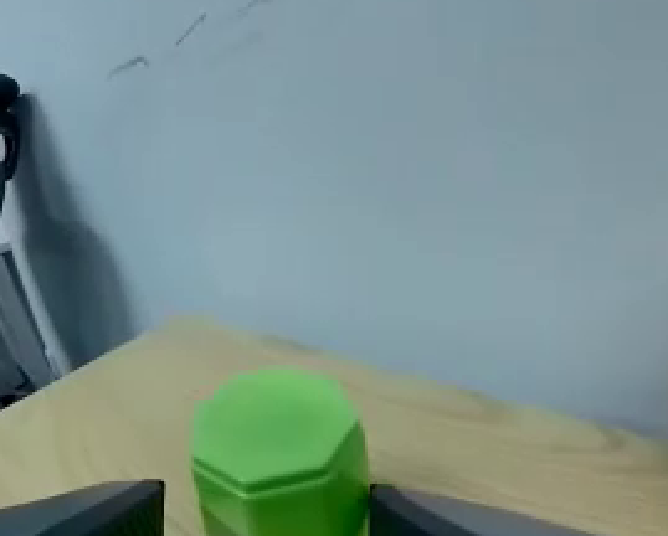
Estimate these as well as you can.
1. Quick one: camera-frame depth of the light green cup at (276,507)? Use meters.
0.080 meters
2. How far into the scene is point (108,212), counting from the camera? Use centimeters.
42.5 centimeters
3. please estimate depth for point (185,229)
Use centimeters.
34.9 centimeters
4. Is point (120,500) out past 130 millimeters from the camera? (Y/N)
N
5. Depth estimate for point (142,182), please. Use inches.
14.4 inches
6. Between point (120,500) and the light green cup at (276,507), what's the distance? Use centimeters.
3.8 centimeters
